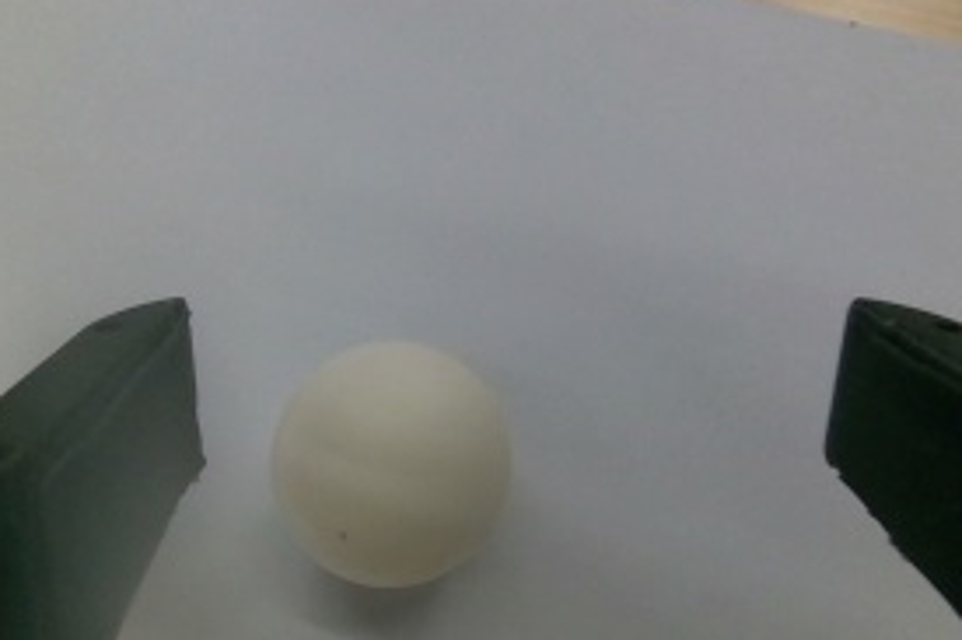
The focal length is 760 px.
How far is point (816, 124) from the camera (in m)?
0.221
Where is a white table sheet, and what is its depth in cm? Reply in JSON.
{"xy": [543, 131], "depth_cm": 21.8}
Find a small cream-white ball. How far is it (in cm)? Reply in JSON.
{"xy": [393, 459], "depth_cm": 11.5}
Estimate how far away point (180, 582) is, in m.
0.137
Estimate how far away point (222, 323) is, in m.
0.174
